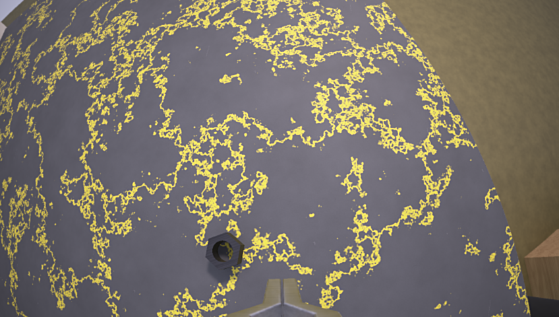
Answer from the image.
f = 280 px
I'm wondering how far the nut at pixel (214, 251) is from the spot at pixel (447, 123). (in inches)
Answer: It's about 11.3 in.
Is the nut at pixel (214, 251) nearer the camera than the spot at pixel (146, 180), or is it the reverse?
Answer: Pretty sure it's the nut at pixel (214, 251).
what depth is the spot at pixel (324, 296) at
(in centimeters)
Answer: Estimated at 23.7 cm.
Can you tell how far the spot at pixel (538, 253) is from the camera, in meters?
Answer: Depth: 0.870 m.
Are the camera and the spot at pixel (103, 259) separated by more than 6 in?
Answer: yes
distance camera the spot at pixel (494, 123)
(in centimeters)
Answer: 119.3 cm from the camera.
